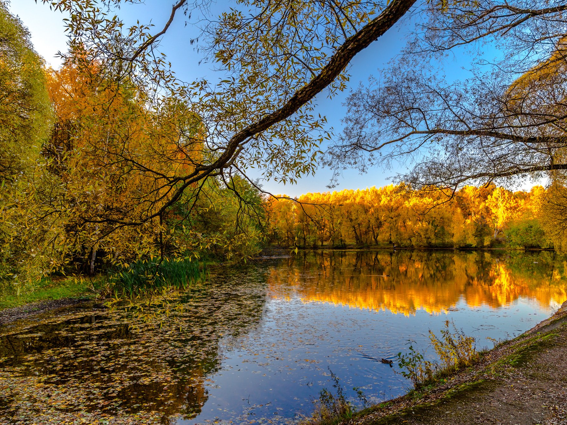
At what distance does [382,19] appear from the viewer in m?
2.67

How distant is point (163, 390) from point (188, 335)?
3.24 m

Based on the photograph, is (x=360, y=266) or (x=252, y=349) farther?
(x=360, y=266)

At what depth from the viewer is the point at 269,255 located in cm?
4187

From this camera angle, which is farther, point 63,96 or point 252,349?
point 63,96

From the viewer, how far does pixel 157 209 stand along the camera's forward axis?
5.10 meters

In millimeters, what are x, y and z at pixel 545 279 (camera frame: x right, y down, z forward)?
(16037, 4089, 19616)

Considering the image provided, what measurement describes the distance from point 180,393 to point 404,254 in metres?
39.8

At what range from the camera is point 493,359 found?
20.6ft

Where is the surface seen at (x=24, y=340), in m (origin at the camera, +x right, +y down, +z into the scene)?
(-6.83, 3.40, 8.39)

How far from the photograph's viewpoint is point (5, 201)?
4.32m

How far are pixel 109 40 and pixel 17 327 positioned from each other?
10.3 metres

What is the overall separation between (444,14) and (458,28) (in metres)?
0.56

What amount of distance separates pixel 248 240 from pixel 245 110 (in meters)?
1.71

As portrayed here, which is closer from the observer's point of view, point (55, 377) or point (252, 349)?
point (55, 377)

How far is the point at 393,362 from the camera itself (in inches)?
286

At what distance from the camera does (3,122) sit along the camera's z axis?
922cm

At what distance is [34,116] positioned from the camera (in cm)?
1089

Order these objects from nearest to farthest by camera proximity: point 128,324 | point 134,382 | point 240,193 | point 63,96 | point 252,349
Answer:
point 240,193, point 134,382, point 252,349, point 128,324, point 63,96

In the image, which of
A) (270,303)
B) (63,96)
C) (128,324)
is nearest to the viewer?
(128,324)

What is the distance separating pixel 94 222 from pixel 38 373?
19.4 feet

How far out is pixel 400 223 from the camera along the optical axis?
179ft

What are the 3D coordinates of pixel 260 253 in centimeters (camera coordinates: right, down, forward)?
(-298, 525, 4092)
